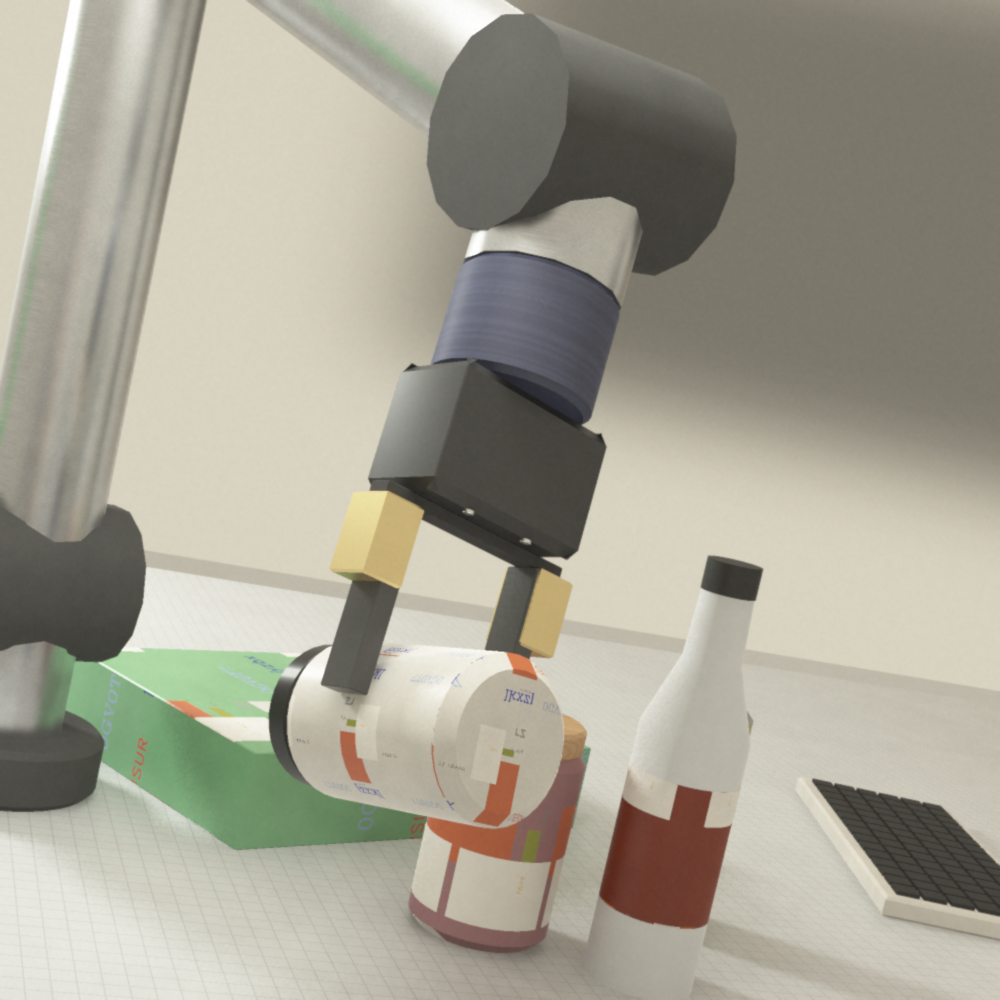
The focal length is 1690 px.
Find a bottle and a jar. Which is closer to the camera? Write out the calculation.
Bottle: pixel (678, 802), depth: about 87.3 cm
Jar: pixel (424, 733), depth: about 63.6 cm
Comparison: 63.6 < 87.3
Closer to the camera: jar
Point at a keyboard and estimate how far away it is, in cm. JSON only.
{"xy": [910, 857], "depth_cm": 122.6}
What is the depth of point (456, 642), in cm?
174.9
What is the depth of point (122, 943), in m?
0.806
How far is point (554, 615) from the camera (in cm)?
73.4
